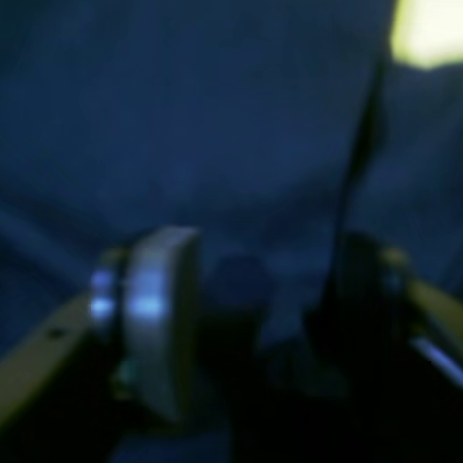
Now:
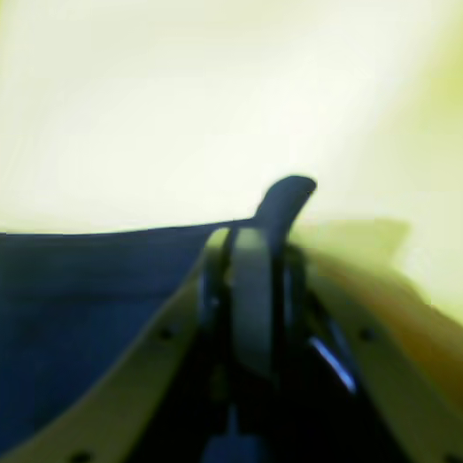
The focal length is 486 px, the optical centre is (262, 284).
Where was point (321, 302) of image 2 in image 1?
on the gripper
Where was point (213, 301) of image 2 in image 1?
on the gripper
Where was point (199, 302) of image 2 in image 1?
on the gripper
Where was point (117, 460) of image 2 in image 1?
on the gripper
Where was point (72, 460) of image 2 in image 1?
on the gripper
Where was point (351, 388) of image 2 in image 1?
on the gripper
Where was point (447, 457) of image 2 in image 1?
on the gripper
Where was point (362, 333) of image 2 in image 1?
on the gripper
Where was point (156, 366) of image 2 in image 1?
on the gripper
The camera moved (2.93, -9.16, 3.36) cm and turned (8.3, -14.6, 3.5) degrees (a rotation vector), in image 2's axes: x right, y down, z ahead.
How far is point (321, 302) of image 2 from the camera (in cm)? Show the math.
In image 1: it moves with the camera, so can't triangulate
Depth ≈ 9.3 cm
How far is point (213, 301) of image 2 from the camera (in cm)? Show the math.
In image 1: it moves with the camera, so can't triangulate
Depth ≈ 9.3 cm
